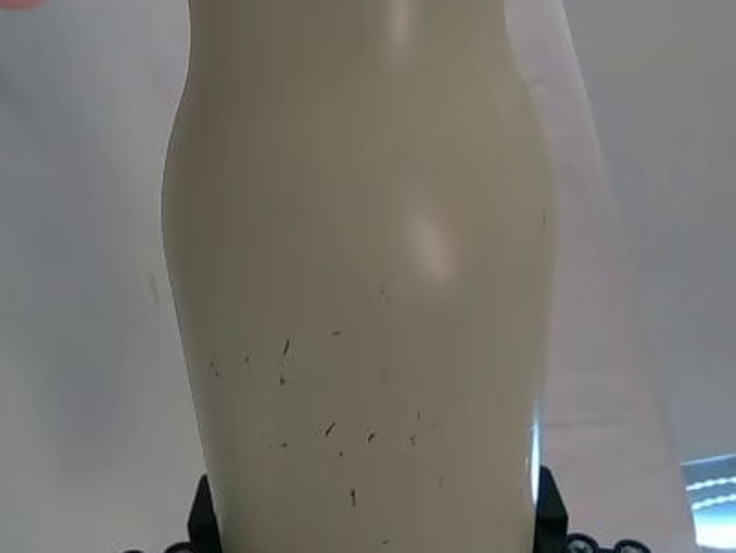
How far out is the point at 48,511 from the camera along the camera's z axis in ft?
0.788

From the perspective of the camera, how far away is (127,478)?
304mm

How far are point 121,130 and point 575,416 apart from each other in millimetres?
384

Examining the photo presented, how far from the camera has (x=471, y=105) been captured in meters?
0.101

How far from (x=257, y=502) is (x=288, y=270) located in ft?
0.159

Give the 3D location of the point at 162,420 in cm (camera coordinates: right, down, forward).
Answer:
(-10.2, 7.1, 35.4)

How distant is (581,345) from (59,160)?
1.331 feet

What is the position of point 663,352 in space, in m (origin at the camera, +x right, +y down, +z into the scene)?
(0.299, 0.077, 0.739)

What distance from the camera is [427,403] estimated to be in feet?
0.370

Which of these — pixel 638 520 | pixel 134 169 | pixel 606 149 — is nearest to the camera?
pixel 134 169

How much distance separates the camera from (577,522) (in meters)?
0.544

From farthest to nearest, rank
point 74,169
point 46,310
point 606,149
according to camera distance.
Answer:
point 606,149 → point 74,169 → point 46,310

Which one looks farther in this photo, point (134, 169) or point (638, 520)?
point (638, 520)

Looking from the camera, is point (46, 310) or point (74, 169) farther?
point (74, 169)

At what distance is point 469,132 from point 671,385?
71.9 centimetres

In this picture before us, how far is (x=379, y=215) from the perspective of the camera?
10.0cm

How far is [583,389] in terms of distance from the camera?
55.5cm

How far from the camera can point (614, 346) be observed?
0.560 meters

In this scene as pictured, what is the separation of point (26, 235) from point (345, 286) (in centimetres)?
20.0

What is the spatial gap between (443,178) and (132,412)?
26.3cm

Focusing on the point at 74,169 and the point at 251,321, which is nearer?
the point at 251,321

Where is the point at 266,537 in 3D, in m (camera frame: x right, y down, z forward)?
(-0.018, 0.047, 0.131)

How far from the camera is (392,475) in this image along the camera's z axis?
118 mm
